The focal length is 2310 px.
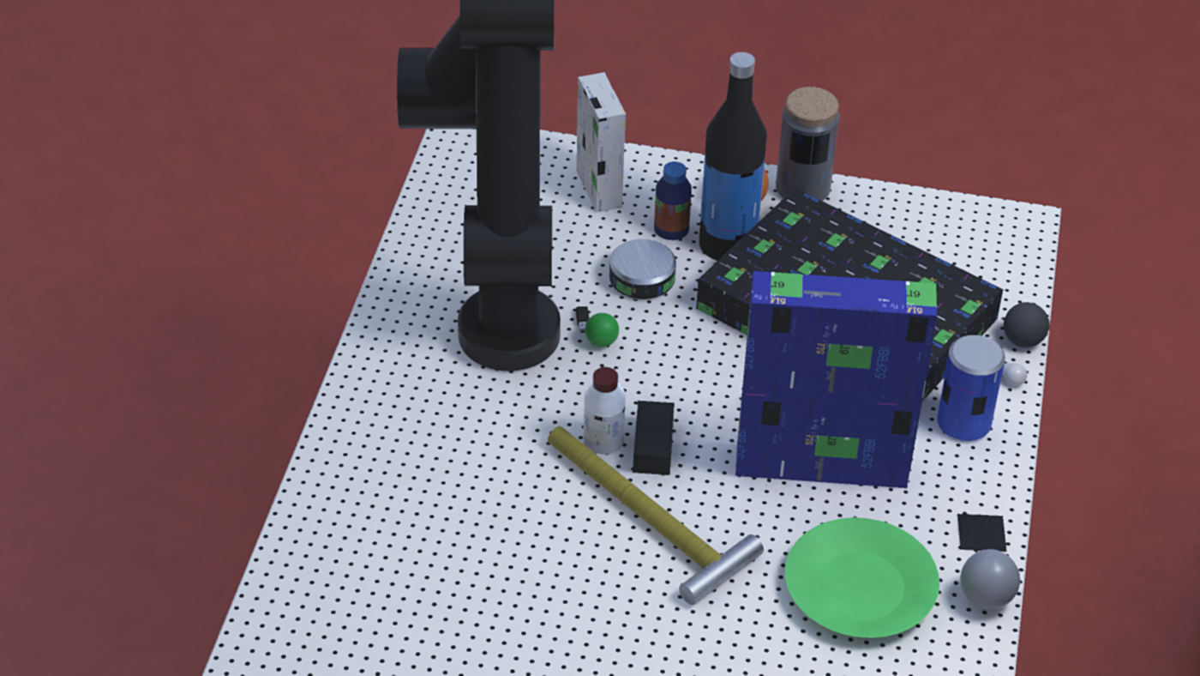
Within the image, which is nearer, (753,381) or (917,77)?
(753,381)

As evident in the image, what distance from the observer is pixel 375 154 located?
4.153 m

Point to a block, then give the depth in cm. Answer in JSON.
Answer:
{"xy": [653, 437], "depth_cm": 272.9}

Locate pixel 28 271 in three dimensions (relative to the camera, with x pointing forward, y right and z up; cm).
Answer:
(391.8, -96.8, 11.3)

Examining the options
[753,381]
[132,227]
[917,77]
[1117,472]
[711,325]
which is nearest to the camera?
[753,381]

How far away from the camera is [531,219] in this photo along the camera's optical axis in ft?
8.981

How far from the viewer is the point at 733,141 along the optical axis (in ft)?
9.381

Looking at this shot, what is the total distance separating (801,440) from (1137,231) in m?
1.573

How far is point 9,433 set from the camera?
11.985 ft

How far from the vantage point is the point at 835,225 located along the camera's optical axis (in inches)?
116.95

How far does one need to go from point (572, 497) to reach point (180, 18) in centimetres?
204.9

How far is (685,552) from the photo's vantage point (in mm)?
2631

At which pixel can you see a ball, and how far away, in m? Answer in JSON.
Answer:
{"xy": [990, 579], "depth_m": 2.552}

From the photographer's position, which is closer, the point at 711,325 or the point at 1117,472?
the point at 711,325

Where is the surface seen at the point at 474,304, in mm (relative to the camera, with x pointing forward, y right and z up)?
(2879, -156, 41)

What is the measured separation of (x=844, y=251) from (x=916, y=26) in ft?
5.338

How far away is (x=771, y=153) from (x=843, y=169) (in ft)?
0.438

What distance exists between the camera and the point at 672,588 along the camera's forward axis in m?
2.610

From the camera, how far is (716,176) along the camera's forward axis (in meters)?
2.902
